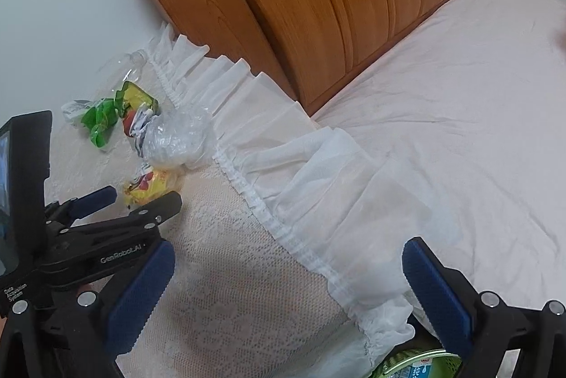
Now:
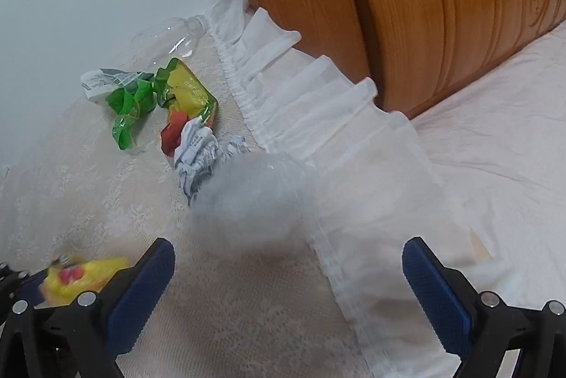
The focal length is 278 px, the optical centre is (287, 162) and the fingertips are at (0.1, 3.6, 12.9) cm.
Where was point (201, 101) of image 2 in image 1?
[147, 103]
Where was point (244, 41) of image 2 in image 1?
[171, 60]
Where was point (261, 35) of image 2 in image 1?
[183, 54]
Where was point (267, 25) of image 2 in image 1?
[187, 46]
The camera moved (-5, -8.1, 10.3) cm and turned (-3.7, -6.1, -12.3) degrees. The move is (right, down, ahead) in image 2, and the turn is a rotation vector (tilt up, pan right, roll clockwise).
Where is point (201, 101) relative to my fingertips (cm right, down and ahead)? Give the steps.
Match in image 1: (147, 103)
Lens distortion: too large to triangulate
Estimated depth ≈ 24.5 cm
Right of the camera ≈ -8.0 cm
Down from the camera ≈ -5.7 cm
From the fingertips = (right, down, depth) - fingertips = (-8.0, -5.7, 24.5) - (0.1, 3.6, 12.9) = (-8.1, -9.3, 11.6) cm
If I closed now, would that point be between the fingertips? no
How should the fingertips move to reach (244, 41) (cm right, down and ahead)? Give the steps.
Match in image 1: (171, 60)
Lens distortion: too large to triangulate
Estimated depth ≈ 29.3 cm
Right of the camera ≈ -5.0 cm
Down from the camera ≈ -13.8 cm
From the fingertips = (right, down, depth) - fingertips = (-5.0, -13.8, 29.3) - (0.1, 3.6, 12.9) = (-5.1, -17.4, 16.4) cm
If I closed now, would that point be between the fingertips? no
